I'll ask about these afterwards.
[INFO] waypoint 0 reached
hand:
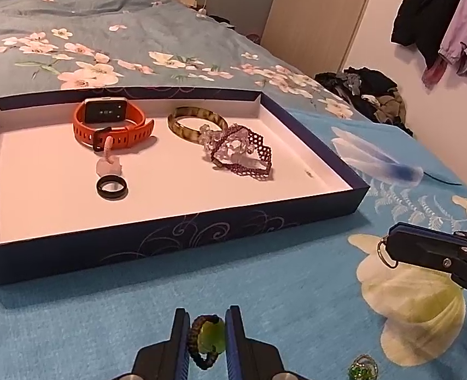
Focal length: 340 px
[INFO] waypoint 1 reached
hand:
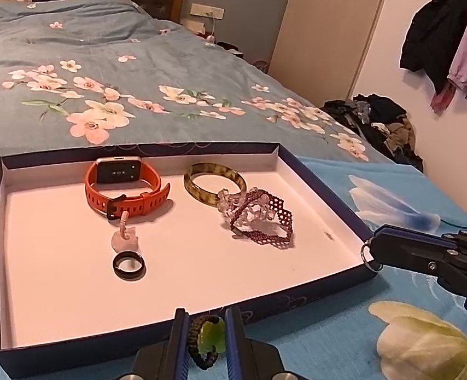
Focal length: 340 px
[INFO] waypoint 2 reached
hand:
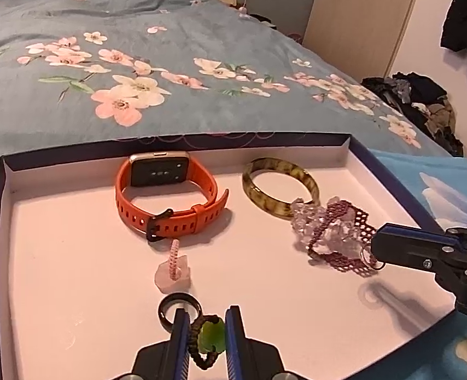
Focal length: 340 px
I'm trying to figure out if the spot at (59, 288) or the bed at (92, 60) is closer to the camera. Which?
The spot at (59, 288)

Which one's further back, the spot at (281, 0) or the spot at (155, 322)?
The spot at (281, 0)

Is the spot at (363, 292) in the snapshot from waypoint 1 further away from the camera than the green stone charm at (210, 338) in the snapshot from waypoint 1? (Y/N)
Y

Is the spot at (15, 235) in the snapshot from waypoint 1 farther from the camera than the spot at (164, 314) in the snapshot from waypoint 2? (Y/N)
Y

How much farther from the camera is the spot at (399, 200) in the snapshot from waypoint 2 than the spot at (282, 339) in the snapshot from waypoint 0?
0.091 metres

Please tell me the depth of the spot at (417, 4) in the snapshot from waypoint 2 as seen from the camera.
1.512 metres

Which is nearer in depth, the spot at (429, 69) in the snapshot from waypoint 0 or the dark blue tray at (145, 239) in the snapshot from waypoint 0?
The dark blue tray at (145, 239) in the snapshot from waypoint 0

